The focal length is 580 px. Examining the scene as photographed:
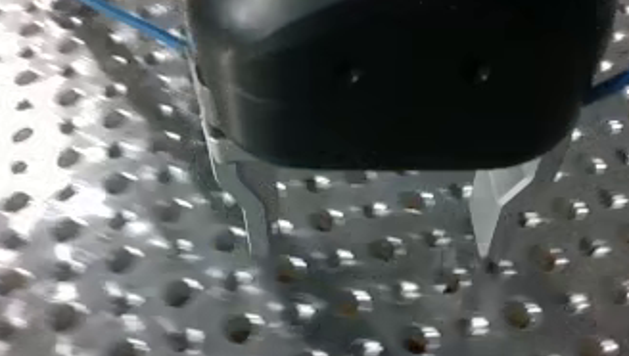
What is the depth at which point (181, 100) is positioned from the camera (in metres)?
0.20

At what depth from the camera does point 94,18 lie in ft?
0.76

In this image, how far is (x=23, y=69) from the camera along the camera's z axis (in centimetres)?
21.2

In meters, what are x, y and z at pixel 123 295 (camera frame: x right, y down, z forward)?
(-0.050, 0.031, 0.154)

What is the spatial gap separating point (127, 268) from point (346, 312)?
6.1 centimetres

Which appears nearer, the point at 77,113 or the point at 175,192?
the point at 175,192

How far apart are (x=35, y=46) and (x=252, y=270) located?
5.04 inches

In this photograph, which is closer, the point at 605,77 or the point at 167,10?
the point at 605,77

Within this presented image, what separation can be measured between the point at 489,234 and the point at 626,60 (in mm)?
109

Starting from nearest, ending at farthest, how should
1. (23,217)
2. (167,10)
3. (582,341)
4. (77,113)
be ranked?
(582,341) → (23,217) → (77,113) → (167,10)

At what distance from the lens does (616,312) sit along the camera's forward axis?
0.488 ft

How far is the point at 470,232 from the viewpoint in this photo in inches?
6.53

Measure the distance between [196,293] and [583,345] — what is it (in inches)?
3.95

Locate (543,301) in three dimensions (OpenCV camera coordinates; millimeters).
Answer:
(61, 33, 151)

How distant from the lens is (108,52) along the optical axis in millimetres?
218

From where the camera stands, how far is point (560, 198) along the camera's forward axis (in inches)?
6.82

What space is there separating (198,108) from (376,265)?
84mm

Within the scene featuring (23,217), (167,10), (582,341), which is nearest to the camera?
(582,341)

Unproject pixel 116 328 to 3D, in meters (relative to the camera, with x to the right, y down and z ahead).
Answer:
(-0.050, 0.038, 0.148)

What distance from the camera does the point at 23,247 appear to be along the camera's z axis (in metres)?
0.16

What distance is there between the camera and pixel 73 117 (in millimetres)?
197

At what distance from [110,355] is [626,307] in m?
0.13

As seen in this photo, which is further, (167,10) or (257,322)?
(167,10)
